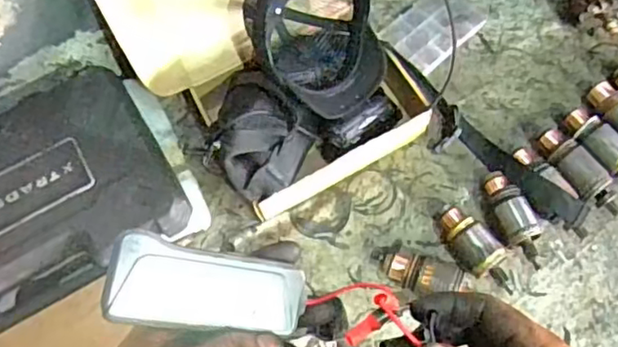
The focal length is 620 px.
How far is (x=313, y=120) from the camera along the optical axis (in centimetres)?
83.3

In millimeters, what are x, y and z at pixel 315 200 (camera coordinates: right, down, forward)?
(11, 36, 845)

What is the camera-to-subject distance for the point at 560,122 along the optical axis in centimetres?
87.1

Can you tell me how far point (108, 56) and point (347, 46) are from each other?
35.1 cm

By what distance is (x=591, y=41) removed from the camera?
925 mm

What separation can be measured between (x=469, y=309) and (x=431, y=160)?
20.51 inches

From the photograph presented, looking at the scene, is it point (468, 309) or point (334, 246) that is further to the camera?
point (334, 246)

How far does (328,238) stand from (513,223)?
0.244m

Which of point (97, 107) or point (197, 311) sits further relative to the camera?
point (97, 107)

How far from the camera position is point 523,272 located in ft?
2.587

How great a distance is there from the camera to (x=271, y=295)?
1.212ft

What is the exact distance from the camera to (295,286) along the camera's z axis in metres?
0.373

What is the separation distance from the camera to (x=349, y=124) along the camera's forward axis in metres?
0.811

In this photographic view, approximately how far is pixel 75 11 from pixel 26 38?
0.071 metres

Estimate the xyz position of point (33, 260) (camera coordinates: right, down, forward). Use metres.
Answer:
(-0.326, 0.103, 0.775)

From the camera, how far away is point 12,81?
34.55 inches

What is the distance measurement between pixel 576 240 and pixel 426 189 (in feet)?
0.699

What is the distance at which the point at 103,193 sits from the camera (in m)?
0.787

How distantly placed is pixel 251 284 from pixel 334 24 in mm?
609

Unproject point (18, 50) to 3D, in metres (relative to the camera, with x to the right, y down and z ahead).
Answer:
(-0.377, -0.162, 0.840)
